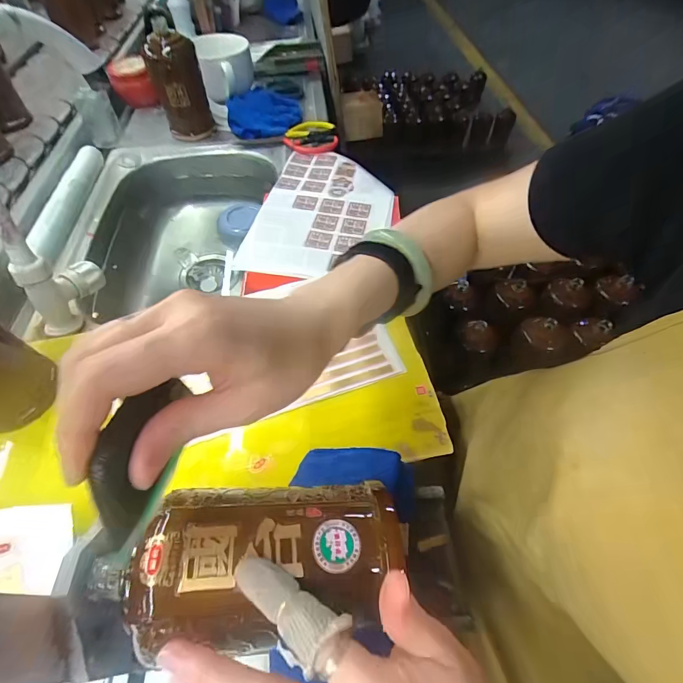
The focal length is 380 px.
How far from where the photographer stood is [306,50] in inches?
40.85

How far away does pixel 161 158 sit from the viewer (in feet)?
2.408

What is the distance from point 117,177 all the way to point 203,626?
775 mm

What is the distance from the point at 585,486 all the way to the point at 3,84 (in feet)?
3.493

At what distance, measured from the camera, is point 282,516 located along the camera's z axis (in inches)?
8.98

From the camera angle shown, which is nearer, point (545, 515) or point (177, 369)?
point (177, 369)

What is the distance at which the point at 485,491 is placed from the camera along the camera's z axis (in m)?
0.330

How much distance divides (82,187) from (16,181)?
100 millimetres

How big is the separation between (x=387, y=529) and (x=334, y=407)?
15.9 centimetres

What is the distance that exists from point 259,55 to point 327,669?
4.066ft

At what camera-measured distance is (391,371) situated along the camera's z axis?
42.6cm

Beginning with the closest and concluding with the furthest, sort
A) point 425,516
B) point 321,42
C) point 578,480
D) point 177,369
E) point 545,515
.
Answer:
point 177,369
point 578,480
point 545,515
point 425,516
point 321,42

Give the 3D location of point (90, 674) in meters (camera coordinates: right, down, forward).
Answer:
(-0.145, 0.192, 0.220)

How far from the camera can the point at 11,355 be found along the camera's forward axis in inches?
14.82

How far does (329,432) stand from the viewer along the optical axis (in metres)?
0.379

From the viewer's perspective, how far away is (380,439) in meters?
0.383

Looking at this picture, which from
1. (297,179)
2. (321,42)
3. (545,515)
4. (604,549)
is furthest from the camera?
(321,42)

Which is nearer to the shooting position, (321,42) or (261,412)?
(261,412)

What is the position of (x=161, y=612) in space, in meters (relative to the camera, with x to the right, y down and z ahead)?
(-0.091, 0.137, 0.194)

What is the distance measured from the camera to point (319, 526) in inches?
8.96

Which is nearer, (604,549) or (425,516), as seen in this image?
(604,549)

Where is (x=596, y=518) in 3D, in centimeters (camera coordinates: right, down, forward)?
(13.3, 9.2, 20.0)

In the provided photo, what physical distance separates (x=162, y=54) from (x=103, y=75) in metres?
0.324
